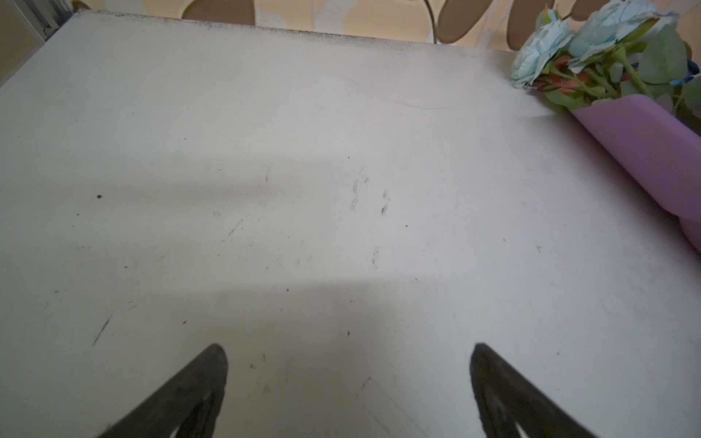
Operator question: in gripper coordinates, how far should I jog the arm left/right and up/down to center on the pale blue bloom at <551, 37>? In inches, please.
Shift 9.4 in right and 5.4 in up.

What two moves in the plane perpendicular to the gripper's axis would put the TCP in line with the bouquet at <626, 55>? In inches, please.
The gripper should go 11.7 in right and 4.6 in up.

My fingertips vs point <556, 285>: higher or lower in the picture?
In the picture, the fingertips appear lower than point <556, 285>.

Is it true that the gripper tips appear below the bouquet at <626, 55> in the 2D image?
Yes.

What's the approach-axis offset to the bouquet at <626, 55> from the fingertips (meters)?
0.237 m along the approach axis.

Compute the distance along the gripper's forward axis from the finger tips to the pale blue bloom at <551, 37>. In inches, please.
Around 11.0 in to go.

